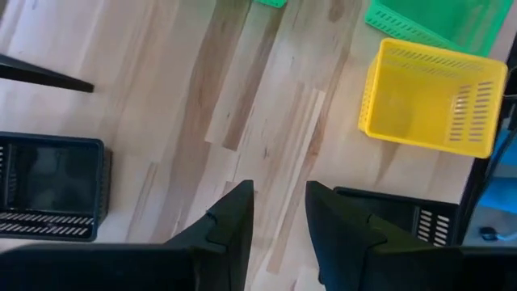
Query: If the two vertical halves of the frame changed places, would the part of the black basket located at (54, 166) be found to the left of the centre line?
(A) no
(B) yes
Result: A
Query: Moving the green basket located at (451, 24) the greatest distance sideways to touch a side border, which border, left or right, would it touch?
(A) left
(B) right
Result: A
